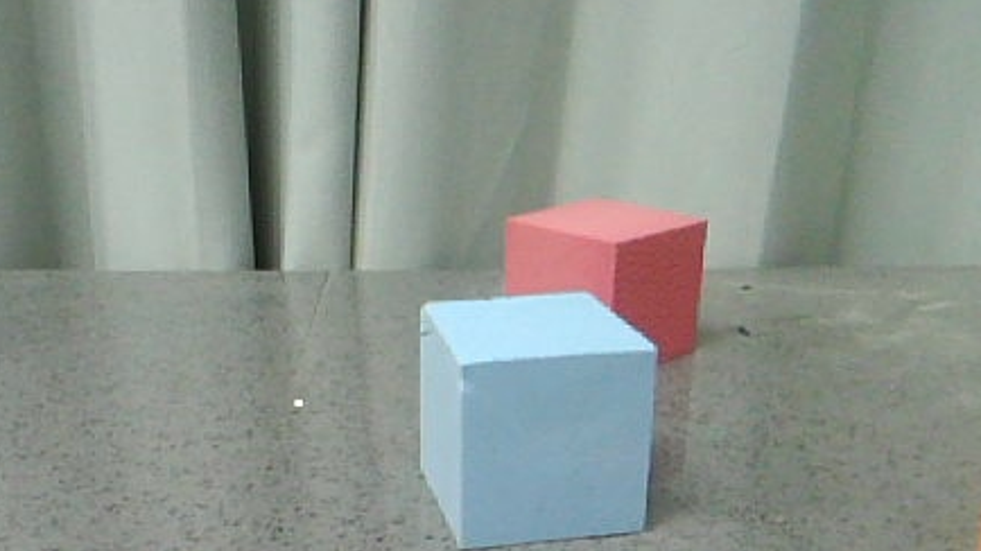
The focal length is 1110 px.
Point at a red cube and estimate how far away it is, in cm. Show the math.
Position in the image: (609, 269)
Edge pixels: (505, 255), (701, 292)
Size in the image = √((701 − 505)² + (292 − 255)²) = 199 px
Actual size ≈ 8.6 cm
Depth = focal length × actual size ÷ size in the image = 1110 × 8.6 ÷ 199 = 48.0 cm
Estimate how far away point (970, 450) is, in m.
0.396
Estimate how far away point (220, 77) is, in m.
0.608
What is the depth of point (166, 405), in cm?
45.1
